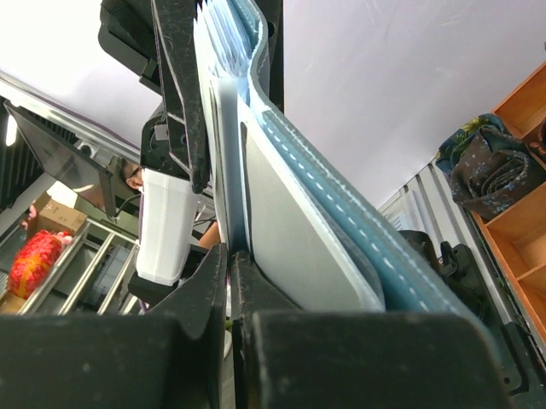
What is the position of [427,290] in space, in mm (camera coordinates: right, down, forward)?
(28, 16, 70)

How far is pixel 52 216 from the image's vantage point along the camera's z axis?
12.492 ft

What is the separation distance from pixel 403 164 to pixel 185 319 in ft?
2.256

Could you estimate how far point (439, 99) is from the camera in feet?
2.052

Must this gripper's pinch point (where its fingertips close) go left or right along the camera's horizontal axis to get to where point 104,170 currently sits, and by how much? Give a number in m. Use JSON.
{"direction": "left", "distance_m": 0.254}

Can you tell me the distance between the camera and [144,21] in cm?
25.6

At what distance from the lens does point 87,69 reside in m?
0.633

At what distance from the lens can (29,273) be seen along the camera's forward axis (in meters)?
3.247

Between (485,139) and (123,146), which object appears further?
(123,146)

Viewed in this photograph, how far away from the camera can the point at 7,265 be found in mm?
3614

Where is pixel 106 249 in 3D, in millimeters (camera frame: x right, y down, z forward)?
(-1926, 516, 4072)

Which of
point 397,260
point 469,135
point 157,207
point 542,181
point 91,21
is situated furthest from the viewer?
point 91,21

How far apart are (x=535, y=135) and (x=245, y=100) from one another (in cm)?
46.7

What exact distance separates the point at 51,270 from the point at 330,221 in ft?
13.593

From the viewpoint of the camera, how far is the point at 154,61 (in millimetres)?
276

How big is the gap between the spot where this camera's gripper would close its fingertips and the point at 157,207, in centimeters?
23.3

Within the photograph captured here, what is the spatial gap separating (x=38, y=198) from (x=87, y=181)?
3930 mm

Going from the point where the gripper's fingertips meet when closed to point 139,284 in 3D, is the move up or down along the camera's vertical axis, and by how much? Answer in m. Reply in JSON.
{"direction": "down", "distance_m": 0.078}

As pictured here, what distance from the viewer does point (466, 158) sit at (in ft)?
1.664

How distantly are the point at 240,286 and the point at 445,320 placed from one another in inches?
2.64

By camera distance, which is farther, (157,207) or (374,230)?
(157,207)

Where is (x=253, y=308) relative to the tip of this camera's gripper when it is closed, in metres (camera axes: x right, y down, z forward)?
(0.014, 0.004, -0.065)

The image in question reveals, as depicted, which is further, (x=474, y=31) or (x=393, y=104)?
(x=393, y=104)

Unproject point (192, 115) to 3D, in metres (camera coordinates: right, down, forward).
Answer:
(-0.036, -0.039, 0.160)

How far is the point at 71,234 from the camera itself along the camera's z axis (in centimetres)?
387.7

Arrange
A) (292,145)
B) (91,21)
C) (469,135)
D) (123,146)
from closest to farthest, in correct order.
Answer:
(292,145), (469,135), (91,21), (123,146)

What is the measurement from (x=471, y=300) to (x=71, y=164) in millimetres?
645
